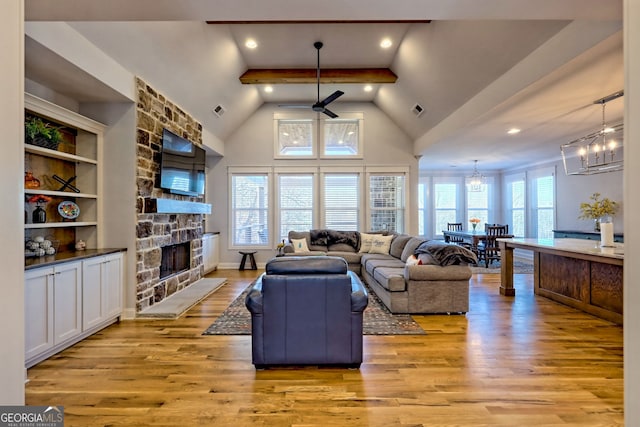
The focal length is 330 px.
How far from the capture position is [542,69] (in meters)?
3.31

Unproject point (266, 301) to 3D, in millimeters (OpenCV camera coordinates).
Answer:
(-429, 705, 2635)

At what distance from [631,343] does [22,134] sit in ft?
7.39

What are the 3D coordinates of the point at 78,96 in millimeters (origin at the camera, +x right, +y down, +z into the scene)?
(-2768, -1341, 3770)

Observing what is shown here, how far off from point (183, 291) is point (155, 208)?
5.18 feet

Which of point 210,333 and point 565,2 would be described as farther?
point 210,333

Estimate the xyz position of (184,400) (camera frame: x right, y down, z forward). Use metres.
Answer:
(-0.93, 1.29, 2.26)

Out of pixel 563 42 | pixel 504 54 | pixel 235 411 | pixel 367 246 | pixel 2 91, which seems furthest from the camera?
pixel 367 246

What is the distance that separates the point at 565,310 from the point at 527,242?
107 centimetres

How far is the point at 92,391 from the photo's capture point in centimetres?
238

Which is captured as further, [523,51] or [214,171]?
[214,171]

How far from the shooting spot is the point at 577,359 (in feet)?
9.48

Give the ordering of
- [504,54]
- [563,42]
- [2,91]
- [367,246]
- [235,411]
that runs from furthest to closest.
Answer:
[367,246] → [504,54] → [563,42] → [235,411] → [2,91]

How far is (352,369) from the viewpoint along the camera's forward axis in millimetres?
2695

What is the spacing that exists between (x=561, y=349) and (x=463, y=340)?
0.86 m

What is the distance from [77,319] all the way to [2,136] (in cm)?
283

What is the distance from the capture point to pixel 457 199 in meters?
10.7

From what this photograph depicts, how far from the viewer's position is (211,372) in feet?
8.71

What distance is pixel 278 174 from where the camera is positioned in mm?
7812

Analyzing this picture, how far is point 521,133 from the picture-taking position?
5660 millimetres

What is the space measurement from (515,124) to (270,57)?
13.4 ft

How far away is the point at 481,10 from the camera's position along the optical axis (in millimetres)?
2277

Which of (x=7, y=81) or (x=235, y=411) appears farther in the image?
(x=235, y=411)
